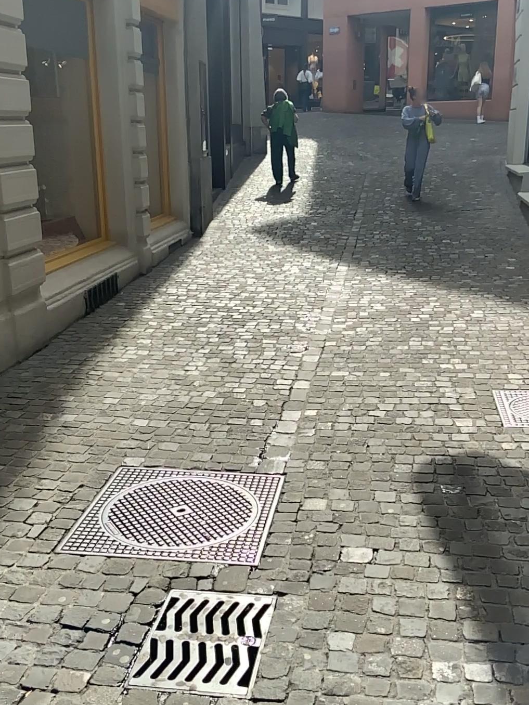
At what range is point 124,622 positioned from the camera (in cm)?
276

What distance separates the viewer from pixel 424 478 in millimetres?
3777

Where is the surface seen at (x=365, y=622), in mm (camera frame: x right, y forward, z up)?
(338, 2732, -899)

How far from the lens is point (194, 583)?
299cm

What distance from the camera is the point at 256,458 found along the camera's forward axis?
4.09 meters

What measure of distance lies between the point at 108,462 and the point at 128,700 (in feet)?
5.62

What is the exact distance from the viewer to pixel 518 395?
465 cm

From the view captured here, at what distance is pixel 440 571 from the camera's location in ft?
9.86

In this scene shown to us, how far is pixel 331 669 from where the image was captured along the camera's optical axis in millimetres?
2508

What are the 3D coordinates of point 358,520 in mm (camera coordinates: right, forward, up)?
(390, 3426, -702)

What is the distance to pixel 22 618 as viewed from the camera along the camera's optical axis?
2777 millimetres

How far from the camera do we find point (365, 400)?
4.75m

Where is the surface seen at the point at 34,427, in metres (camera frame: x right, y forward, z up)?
(-1.21, 4.42, -0.40)
